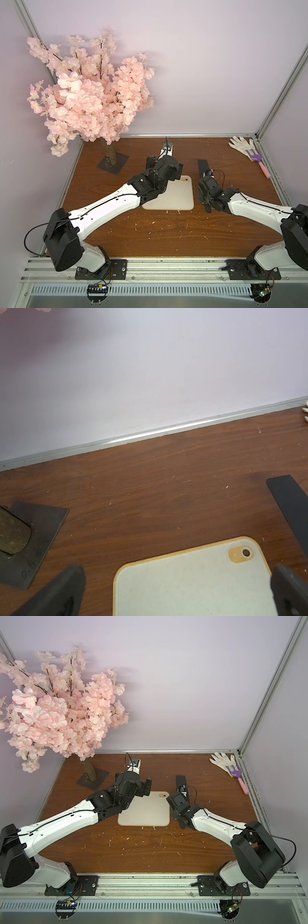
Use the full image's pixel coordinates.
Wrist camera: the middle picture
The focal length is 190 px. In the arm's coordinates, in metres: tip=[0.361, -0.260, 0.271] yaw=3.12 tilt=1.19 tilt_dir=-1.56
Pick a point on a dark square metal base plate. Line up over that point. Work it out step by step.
Dark square metal base plate: at (43, 532)
Going straight down, the gripper lands at: (188, 609)
Gap right in the image ~ -0.283 m
Gap up in the image ~ 0.116 m
Image right, in the arm's axes = (cos(yaw), sin(yaw)) = (cos(3.12), sin(3.12)) = (-1.000, 0.022)
Image up, in the arm's axes = (-sin(yaw), cos(yaw)) = (-0.022, -1.000)
Move = gap right * image right + gap up * image up = -0.283 * (-1.000, 0.022) + 0.116 * (-0.022, -1.000) = (0.280, -0.122) m
Target = tip + move = (0.361, -0.260) + (0.280, -0.122) = (0.641, -0.382) m
Distance to move = sqrt(0.280**2 + (-0.122)**2) = 0.305 m
Lined up already (within 0.02 m)? 0.305 >= 0.02, so no
